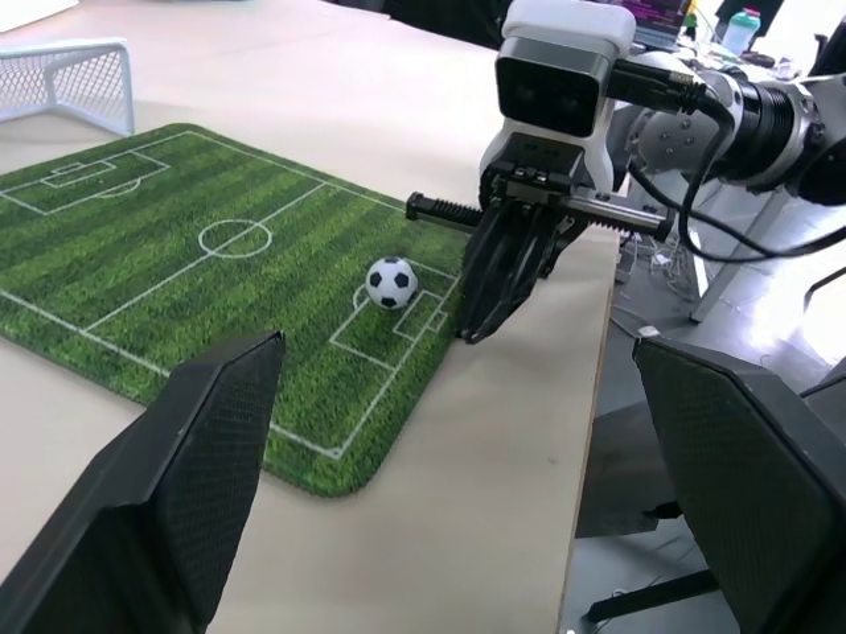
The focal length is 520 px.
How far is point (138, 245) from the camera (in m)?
0.237
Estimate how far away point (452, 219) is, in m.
0.264
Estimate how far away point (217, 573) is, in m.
0.071
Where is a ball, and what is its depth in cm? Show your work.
Position in the image: (393, 281)
Edge pixels: (378, 258), (402, 307)
Size in the image = sqrt((402 - 378)^2 + (307 - 258)^2) = 55 px
Real size: about 2.4 cm
Distance from the camera = focal length * real size / size in the image = 520 * 2.4 / 55 = 22.7 cm
